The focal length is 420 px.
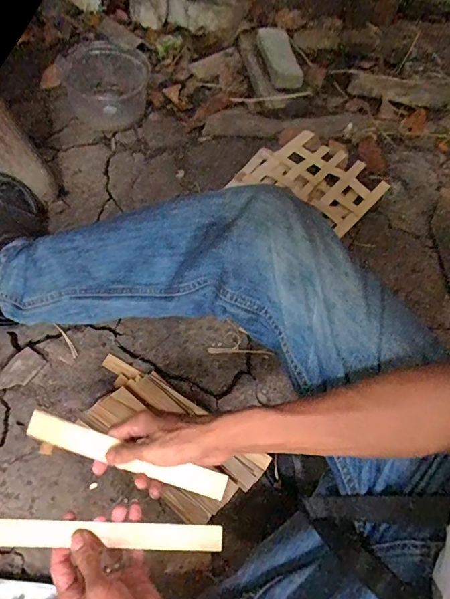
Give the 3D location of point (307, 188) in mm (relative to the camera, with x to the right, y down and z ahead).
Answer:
(166, -226, 858)

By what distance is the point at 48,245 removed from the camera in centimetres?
57.8

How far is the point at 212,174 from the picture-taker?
34.57 inches

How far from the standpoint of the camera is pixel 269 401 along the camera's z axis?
674 mm

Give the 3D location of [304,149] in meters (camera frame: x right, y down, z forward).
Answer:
(0.171, -0.324, 0.911)

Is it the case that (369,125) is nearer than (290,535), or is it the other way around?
(290,535)

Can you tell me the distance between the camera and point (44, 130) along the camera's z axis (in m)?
0.898

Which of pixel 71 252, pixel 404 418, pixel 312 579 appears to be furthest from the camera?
pixel 71 252

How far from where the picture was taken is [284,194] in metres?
0.424

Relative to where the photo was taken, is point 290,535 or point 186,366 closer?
point 290,535

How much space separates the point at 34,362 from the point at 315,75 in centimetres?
90.5

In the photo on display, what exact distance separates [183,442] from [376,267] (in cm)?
54.5

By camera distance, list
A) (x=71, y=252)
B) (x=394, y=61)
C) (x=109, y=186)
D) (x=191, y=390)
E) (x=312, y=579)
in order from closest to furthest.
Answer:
(x=312, y=579)
(x=71, y=252)
(x=191, y=390)
(x=109, y=186)
(x=394, y=61)

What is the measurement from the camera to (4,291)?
0.625m

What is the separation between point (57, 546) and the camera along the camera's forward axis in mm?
424

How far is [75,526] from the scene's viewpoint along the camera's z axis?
0.433 m

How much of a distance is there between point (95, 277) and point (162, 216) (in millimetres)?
143

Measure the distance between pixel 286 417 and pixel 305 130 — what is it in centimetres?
71.4

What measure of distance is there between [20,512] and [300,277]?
509 mm

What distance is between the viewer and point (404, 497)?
0.393 metres

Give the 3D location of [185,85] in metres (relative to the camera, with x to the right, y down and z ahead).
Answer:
(-0.093, -0.501, 0.987)

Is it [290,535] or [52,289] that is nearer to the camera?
[290,535]

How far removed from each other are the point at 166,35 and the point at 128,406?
0.880m
